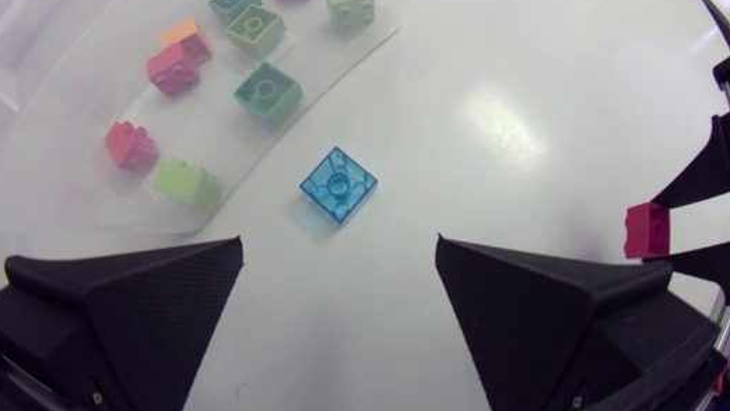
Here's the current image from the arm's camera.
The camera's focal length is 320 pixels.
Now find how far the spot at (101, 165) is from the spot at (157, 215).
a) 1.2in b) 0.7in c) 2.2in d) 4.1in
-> c
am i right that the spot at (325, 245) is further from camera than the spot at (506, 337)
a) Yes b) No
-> a
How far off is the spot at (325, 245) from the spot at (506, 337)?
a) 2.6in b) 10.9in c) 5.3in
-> c
